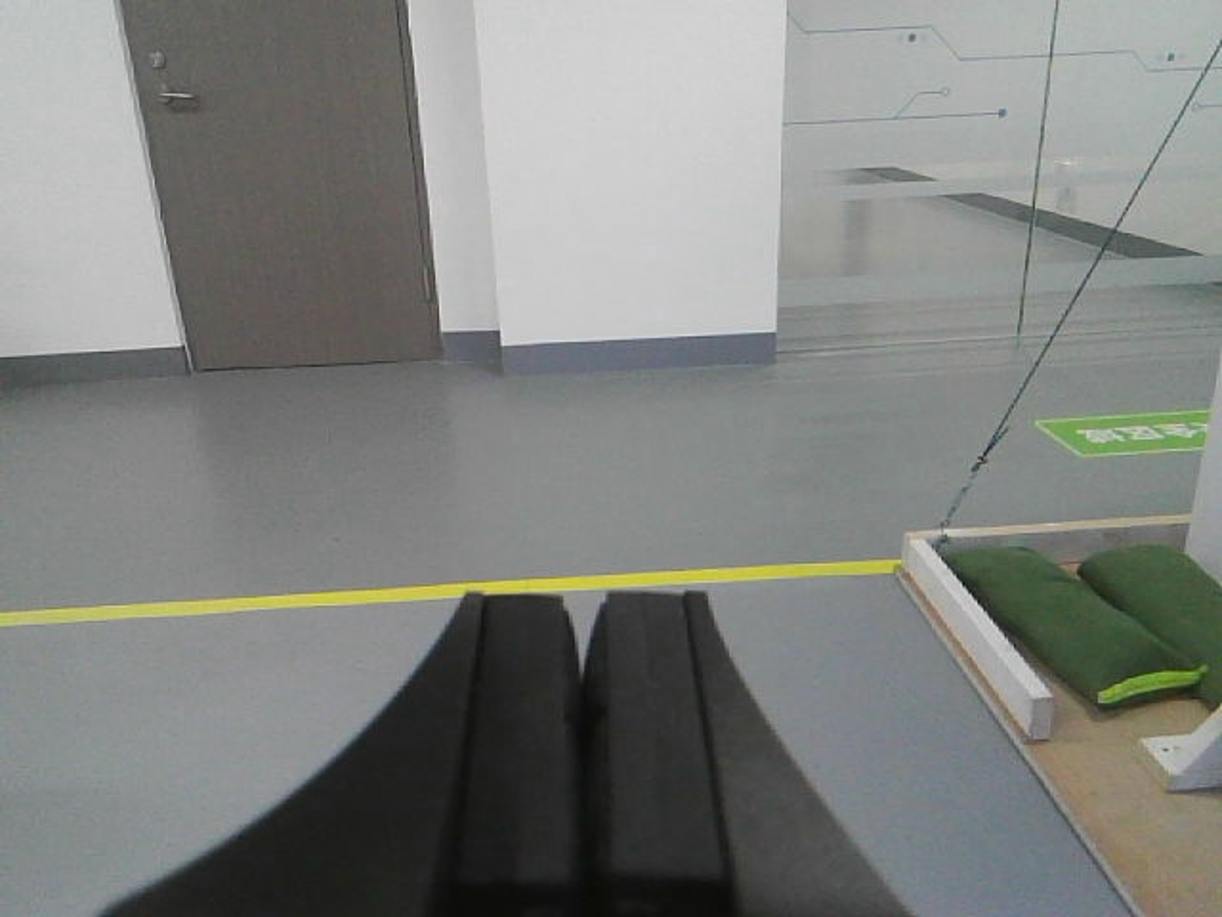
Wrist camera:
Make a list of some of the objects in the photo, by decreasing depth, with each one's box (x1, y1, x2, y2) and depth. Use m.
gray door: [122, 0, 439, 369], 3.249 m
wooden board: [911, 516, 1190, 564], 1.875 m
green sandbag: [1079, 544, 1222, 707], 1.650 m
wooden board: [899, 533, 1054, 741], 1.512 m
green sandbag: [945, 546, 1201, 707], 1.481 m

